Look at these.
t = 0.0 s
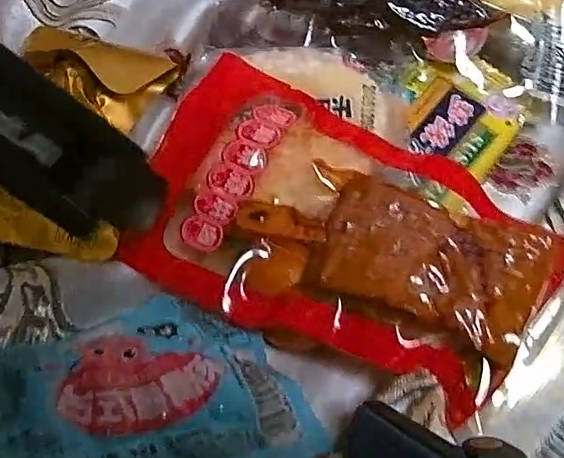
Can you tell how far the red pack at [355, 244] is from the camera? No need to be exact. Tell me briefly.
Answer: 167mm from the camera.
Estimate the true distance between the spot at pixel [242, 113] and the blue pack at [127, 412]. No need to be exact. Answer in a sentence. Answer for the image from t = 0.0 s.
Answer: That's roughly 100mm.
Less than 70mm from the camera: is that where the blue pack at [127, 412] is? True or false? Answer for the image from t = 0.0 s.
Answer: false
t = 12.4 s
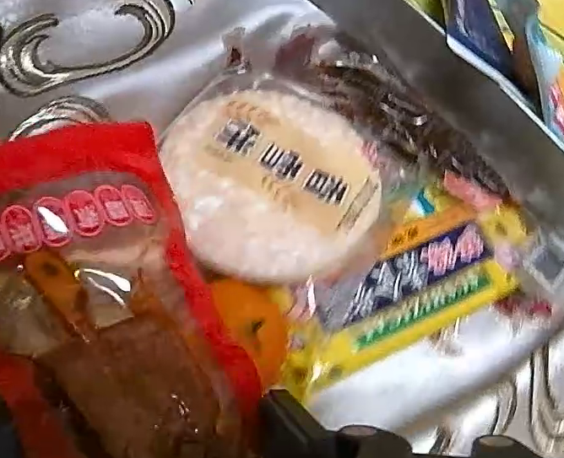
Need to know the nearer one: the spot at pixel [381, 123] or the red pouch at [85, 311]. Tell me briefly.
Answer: The red pouch at [85, 311].
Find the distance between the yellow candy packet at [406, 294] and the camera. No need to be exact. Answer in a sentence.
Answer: The yellow candy packet at [406, 294] sits about 204mm away.
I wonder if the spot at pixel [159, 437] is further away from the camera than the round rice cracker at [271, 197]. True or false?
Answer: false
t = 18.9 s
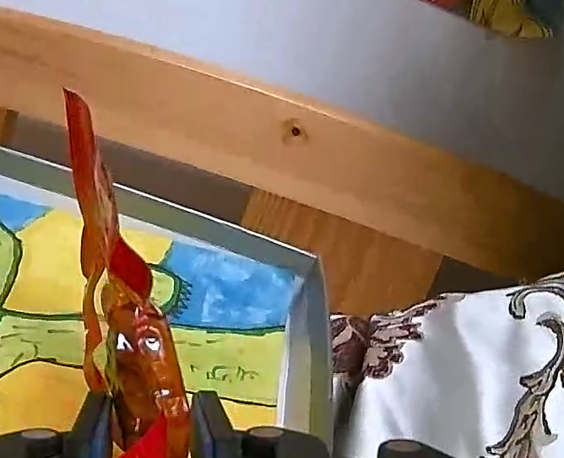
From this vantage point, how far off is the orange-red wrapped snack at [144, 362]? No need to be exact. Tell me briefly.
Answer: Maybe 127mm.
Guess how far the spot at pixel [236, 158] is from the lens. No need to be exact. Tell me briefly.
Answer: 333mm from the camera.
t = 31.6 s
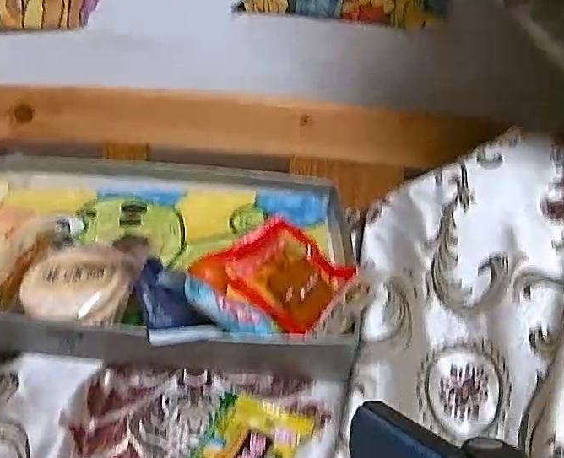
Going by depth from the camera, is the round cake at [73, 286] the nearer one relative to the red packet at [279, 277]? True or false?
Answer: true
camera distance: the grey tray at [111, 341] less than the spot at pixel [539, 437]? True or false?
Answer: false
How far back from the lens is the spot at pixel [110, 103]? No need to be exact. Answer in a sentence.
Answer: The spot at pixel [110, 103] sits about 592mm away.
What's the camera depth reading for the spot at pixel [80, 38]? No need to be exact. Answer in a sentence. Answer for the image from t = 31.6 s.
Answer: The spot at pixel [80, 38] sits about 638mm away.
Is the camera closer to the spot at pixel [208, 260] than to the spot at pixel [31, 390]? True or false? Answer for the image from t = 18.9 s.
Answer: false
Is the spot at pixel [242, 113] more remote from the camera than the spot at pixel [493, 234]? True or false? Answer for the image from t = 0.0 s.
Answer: true
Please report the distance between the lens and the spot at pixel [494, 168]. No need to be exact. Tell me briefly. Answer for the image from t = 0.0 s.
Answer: About 224mm.
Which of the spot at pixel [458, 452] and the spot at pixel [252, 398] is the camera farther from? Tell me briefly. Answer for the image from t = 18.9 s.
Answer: The spot at pixel [252, 398], I'd say.
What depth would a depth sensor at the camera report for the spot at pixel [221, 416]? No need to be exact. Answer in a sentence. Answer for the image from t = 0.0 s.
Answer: The camera is 149mm from the spot at pixel [221, 416].
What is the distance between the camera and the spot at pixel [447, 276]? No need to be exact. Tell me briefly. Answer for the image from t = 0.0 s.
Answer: 161mm, roughly.
